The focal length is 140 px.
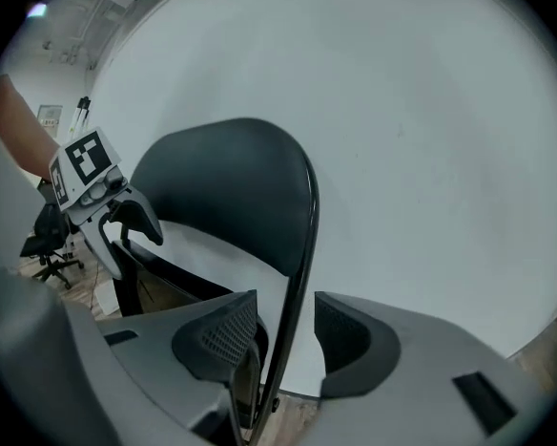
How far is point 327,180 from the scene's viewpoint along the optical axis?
0.628 feet

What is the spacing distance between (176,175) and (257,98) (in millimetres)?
180

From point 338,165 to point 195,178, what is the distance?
0.205 m

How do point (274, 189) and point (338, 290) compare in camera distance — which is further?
point (338, 290)

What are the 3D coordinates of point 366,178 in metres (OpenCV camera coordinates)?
(0.122, -0.062, 0.176)

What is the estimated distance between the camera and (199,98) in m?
0.212

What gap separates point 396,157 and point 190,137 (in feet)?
1.038

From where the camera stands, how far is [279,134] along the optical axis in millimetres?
177

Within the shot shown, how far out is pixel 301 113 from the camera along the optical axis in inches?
7.00

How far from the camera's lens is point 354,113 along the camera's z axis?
15.8 cm

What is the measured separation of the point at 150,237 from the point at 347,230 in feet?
1.055

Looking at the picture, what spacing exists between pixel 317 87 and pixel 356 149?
0.113m

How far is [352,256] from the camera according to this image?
202 mm

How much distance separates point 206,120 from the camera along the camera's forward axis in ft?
0.716

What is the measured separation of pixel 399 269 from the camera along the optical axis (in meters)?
0.184

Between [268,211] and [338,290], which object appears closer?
[268,211]

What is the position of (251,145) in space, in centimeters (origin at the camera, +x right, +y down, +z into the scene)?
(-3.5, -10.0, 17.1)

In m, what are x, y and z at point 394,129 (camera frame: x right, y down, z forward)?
(0.163, -0.130, 0.147)

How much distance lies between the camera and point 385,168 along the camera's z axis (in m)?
0.165

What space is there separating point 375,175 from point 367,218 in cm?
6.2
